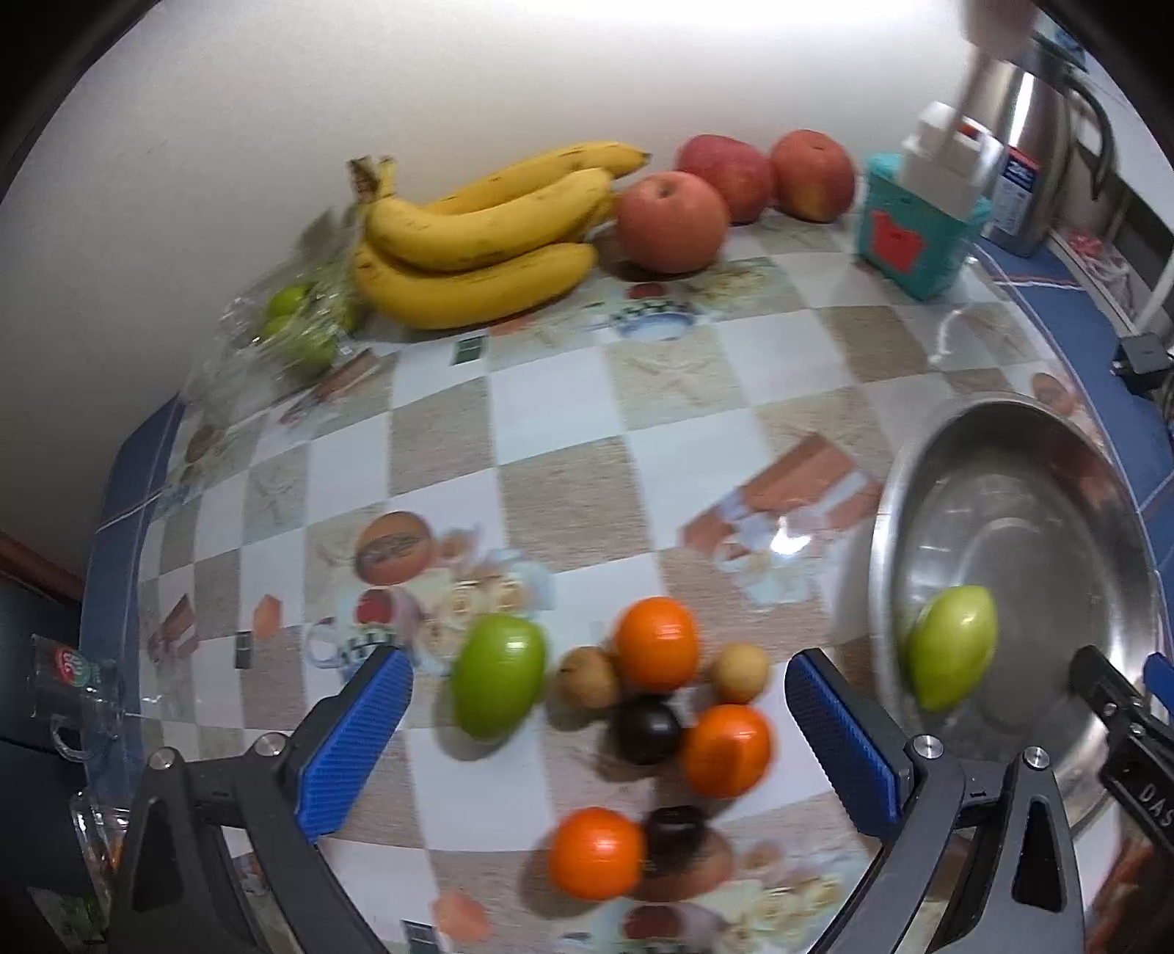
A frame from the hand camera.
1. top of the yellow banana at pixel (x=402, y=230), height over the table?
77 millimetres
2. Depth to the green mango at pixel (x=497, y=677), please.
156 millimetres
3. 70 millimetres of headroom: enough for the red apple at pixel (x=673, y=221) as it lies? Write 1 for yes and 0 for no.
1
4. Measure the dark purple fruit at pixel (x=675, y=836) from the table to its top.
20 millimetres
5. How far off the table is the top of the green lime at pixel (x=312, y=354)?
32 millimetres
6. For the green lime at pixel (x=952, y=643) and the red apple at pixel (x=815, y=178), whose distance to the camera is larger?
the red apple
